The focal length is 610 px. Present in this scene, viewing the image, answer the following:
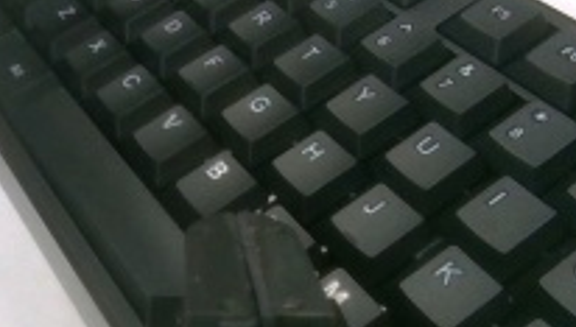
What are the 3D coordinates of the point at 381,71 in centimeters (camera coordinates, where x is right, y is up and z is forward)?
(2.1, 2.1, 15.0)

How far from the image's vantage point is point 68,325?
0.132 m

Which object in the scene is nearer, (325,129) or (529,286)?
(529,286)

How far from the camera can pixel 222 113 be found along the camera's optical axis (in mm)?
142

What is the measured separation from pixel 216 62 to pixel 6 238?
70 mm

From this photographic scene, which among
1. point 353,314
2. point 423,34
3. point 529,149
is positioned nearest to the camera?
point 353,314

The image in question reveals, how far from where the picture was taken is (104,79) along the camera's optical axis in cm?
15.4

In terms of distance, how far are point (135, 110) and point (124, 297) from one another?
4.8 cm

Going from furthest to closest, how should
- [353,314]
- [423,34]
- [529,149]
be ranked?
[423,34]
[529,149]
[353,314]

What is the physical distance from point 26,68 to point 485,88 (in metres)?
0.114

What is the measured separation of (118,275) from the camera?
0.403 feet

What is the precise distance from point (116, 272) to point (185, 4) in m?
0.083

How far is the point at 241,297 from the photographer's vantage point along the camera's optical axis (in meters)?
0.077

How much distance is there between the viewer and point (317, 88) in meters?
0.147

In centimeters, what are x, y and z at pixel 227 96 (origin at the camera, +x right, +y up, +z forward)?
(-1.5, 1.6, 14.9)

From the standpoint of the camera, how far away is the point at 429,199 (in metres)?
0.127

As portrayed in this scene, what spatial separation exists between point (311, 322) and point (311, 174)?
0.193 ft

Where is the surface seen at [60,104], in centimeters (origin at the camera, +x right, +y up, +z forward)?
(-5.8, 1.5, 15.0)

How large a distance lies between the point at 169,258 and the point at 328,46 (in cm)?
6.6

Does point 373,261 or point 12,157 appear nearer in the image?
point 373,261

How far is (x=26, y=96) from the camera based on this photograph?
0.503 feet

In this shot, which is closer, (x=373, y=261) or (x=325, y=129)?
(x=373, y=261)

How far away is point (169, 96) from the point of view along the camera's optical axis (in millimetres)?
149
